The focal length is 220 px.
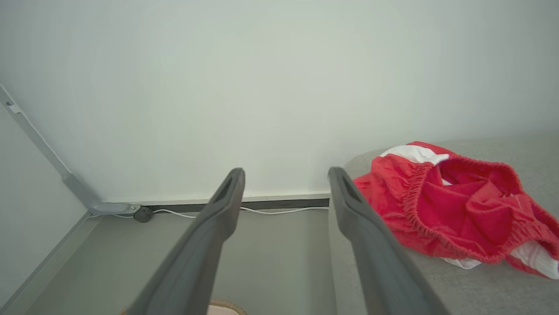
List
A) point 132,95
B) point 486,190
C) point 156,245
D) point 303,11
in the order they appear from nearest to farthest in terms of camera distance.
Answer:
point 486,190, point 303,11, point 132,95, point 156,245

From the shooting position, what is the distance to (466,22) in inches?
14.57

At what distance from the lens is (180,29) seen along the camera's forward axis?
424 mm

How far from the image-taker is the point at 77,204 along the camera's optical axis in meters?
0.68

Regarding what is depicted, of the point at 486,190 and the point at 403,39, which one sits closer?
the point at 486,190

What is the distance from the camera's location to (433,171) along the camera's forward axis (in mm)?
218

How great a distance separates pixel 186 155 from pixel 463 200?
605 millimetres

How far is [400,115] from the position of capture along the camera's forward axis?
0.49 meters

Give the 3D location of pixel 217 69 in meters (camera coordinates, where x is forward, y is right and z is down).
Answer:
(0.467, -0.135, -0.186)

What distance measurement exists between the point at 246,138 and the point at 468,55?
0.50m

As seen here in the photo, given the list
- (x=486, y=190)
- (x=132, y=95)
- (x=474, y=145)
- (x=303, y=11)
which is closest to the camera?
(x=486, y=190)

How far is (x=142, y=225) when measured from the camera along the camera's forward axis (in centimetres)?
71.8

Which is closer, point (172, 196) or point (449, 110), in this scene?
point (449, 110)

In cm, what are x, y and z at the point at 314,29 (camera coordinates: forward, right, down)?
(40.6, 6.4, -23.9)

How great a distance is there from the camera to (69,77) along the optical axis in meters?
0.49

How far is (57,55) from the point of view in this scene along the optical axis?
46.4 centimetres

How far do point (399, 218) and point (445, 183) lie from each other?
6.7 cm

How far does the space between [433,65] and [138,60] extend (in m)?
0.62

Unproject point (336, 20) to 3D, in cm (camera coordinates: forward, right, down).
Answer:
(39.5, 10.4, -24.8)

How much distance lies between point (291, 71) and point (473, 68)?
1.184 ft

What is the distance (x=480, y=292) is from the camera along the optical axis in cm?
17.4

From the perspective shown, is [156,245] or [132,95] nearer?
[132,95]

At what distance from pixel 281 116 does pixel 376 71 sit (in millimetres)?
222
